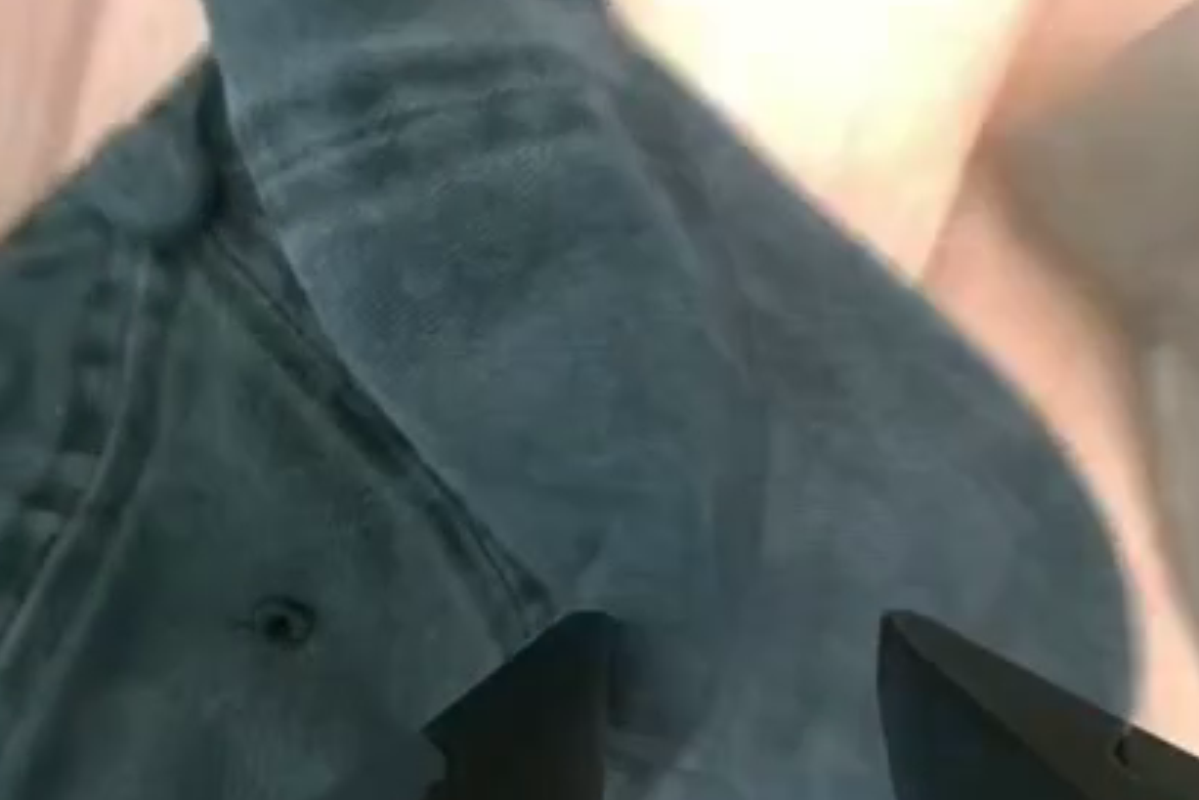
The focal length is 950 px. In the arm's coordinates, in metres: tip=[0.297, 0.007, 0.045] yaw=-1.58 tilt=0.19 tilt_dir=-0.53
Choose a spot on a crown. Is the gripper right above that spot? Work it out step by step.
Crown: pixel (743, 663)
Spot straight below the gripper: (719, 604)
Gap right in the picture ~ 0.005 m
Gap up in the picture ~ -0.011 m
Picture right, in the arm's axes = (cos(yaw), sin(yaw)) = (cos(-1.58), sin(-1.58)) = (-0.009, -1.000)
Picture up, in the arm's axes = (-sin(yaw), cos(yaw)) = (1.000, -0.009)
Move = gap right * picture right + gap up * picture up = 0.005 * (-0.009, -1.000) + (-0.011) * (1.000, -0.009) = (-0.011, -0.005) m
New position = tip + move = (0.297, 0.007) + (-0.011, -0.005) = (0.286, 0.002) m
Length of the move = sqrt((-0.011)**2 + (-0.005)**2) = 0.012 m
Lined up (within 0.02 m)? 0.012 < 0.02, so yes
